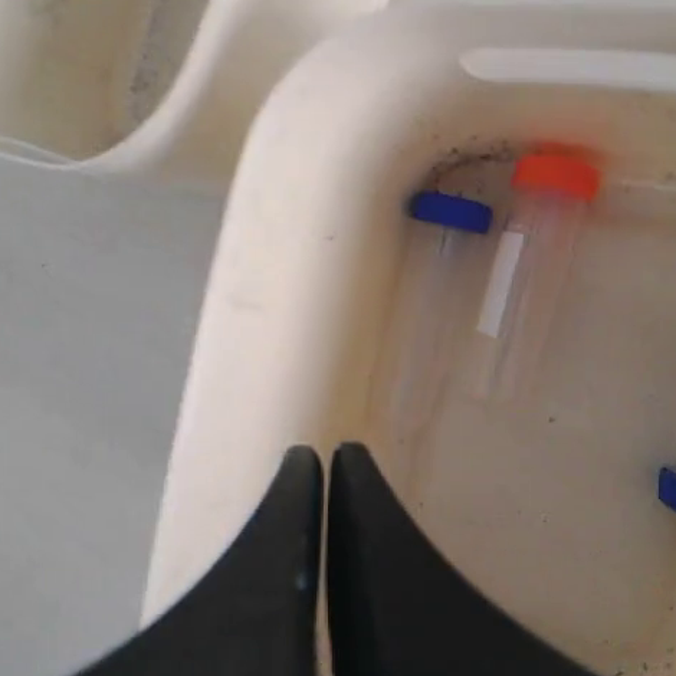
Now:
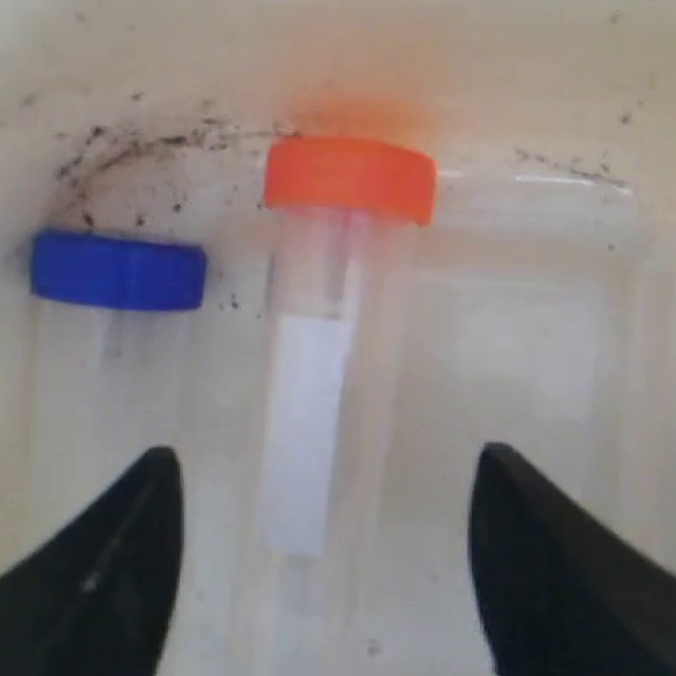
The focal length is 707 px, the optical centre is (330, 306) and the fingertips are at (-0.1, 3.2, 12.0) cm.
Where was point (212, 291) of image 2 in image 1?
[491, 228]
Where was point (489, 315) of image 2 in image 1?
[639, 256]
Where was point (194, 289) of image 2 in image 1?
[484, 225]
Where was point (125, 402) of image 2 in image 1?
[448, 270]
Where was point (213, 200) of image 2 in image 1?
[498, 186]
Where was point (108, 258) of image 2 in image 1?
[450, 203]
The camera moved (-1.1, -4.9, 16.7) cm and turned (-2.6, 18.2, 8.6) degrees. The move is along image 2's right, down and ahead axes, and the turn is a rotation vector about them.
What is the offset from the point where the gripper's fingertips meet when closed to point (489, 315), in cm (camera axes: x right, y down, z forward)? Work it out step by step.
In image 1: (639, 256)
Lens distortion: small
Corrected for the turn = (639, 256) rotated by (2.6, -18.2, -8.6) degrees = (386, 202)
Shift in y = 202 - 315 = -113 px
Pixels from centre = 202 - 306 = -104 px
Depth = (focal length · move down - pixels from centre · move ahead) / shift = (707 · (-4.9) - (-104) · 16.7) / (-113) = (-3464.3 - (-1736.8)) / (-113) = -1727.5 / (-113) = 15.3 cm
Right of the camera = (x - centre x) · depth / focal length = (489 - 330) · 15.3 / 707 = 3.4 cm
Down from the camera = (y - centre y) · depth / focal length = (315 - 306) · 15.3 / 707 = 0.2 cm
Offset = (right, down, depth) - fingertips = (3.4, 0.2, 15.3) - (-0.1, 3.2, 12.0) = (3.5, -3.0, 3.3) cm
Between the fingers? no
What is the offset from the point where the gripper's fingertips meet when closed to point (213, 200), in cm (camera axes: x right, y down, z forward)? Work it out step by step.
In image 1: (498, 186)
Lens distortion: small
Corrected for the turn = (498, 186) rotated by (2.6, -18.2, -8.6) degrees = (250, 149)
Shift in y = 149 - 200 = -51 px
Pixels from centre = 149 - 306 = -157 px
Depth = (focal length · move down - pixels from centre · move ahead) / shift = (707 · (-4.9) - (-157) · 16.7) / (-51) = (-3464.3 - (-2621.9)) / (-51) = -842.4 / (-51) = 16.5 cm
Right of the camera = (x - centre x) · depth / focal length = (213 - 330) · 16.5 / 707 = -2.7 cm
Down from the camera = (y - centre y) · depth / focal length = (200 - 306) · 16.5 / 707 = -2.5 cm
Offset = (right, down, depth) - fingertips = (-2.7, -2.5, 16.5) - (-0.1, 3.2, 12.0) = (-2.6, -5.7, 4.5) cm
Between the fingers? no
